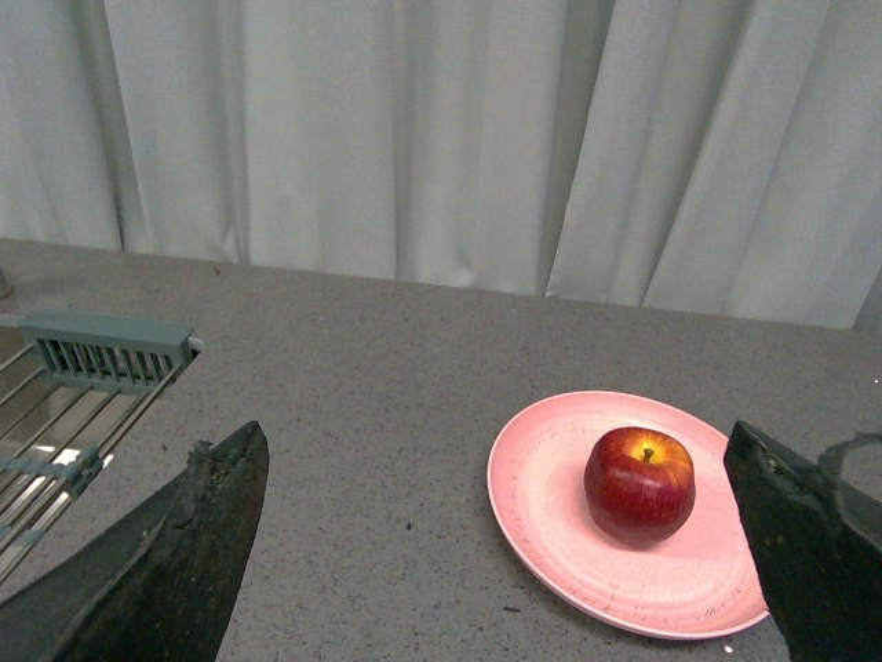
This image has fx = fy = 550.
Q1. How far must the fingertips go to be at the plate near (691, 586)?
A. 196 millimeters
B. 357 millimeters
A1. B.

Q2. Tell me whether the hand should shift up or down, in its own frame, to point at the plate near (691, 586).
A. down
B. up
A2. A.

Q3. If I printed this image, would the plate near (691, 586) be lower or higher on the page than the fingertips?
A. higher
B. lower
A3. B.

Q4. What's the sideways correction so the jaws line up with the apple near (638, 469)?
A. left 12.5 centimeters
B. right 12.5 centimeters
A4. B.

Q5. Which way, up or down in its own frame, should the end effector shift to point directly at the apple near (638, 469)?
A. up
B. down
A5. B.

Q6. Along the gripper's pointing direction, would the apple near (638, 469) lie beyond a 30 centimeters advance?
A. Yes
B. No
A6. B.

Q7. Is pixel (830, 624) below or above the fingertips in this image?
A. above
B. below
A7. B.

